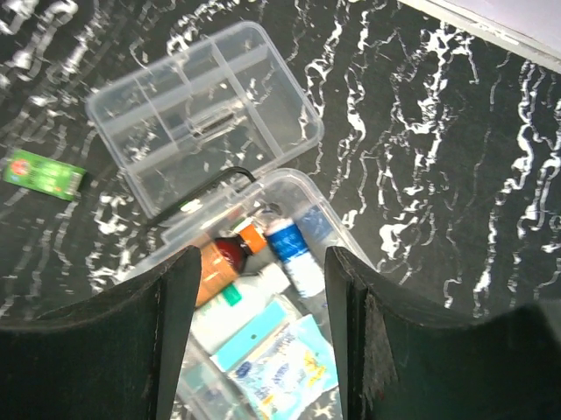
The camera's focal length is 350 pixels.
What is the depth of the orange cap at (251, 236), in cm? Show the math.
Physical size ≈ 2.7 cm
Edges: (245, 228), (261, 250)
Size in pixels = √((261 − 245)² + (250 − 228)²) = 27 px
Depth = focal length × physical size ÷ size in pixels = 350 × 2.7 ÷ 27 = 35.0 cm
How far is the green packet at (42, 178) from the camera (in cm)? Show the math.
Physical size ≈ 3.3 cm
Edges: (39, 191), (49, 158)
Size in pixels = √((49 − 39)² + (191 − 158)²) = 34 px
Depth = focal length × physical size ÷ size in pixels = 350 × 3.3 ÷ 34 = 34.0 cm
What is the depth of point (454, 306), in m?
0.394
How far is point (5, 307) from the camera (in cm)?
33.1
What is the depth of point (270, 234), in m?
0.345
